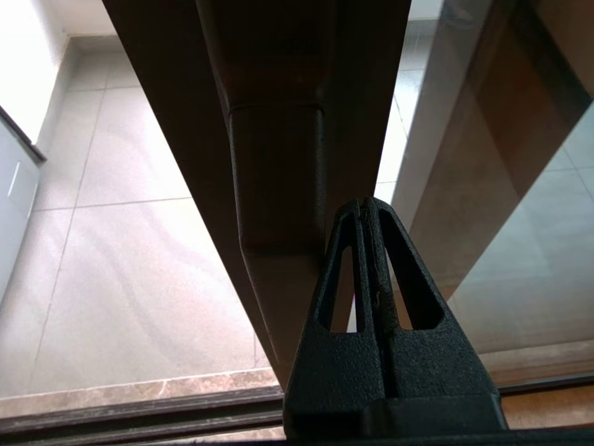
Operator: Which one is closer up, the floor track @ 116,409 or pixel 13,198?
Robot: the floor track @ 116,409
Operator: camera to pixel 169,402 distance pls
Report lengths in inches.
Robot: about 42.4in
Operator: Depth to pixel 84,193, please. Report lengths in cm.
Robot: about 147.0cm
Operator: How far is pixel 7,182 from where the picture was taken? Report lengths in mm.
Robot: about 1289mm
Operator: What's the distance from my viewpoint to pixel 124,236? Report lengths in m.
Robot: about 1.380m
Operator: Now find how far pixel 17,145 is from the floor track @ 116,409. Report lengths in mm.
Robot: about 902mm
